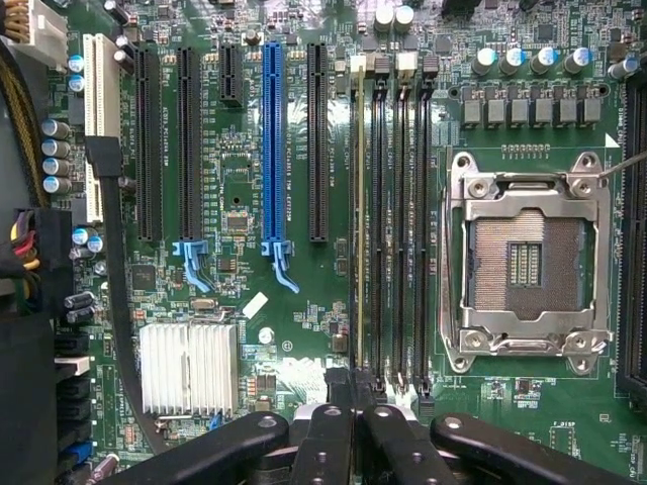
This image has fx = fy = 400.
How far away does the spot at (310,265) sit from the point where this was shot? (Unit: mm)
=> About 191 millimeters
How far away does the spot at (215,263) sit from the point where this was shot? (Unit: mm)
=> About 194 millimeters
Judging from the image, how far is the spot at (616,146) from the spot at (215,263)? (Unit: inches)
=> About 7.7 inches
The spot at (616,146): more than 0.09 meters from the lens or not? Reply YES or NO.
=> YES
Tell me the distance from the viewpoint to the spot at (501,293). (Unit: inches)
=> About 7.2 inches
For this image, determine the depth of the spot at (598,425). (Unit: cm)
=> About 18.6 centimeters
